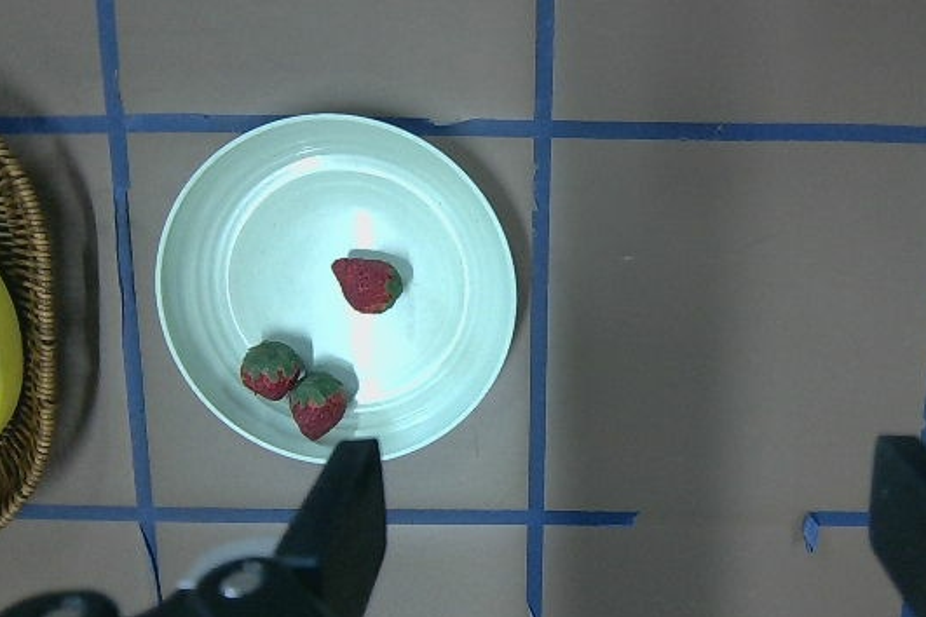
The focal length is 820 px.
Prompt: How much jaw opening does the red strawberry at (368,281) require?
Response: The red strawberry at (368,281): about 3.3 cm.

